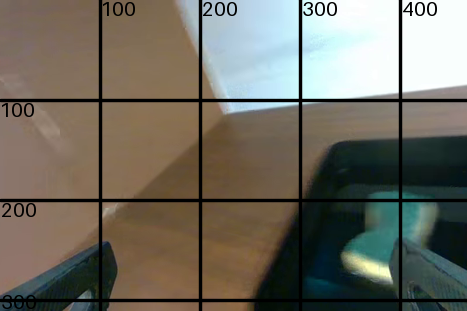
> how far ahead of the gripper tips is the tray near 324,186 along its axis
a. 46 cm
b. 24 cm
b.
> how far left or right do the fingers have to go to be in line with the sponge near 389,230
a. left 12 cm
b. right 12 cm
b.
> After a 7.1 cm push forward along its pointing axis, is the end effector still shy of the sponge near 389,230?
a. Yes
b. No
a.
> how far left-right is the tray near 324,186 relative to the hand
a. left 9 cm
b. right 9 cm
b.
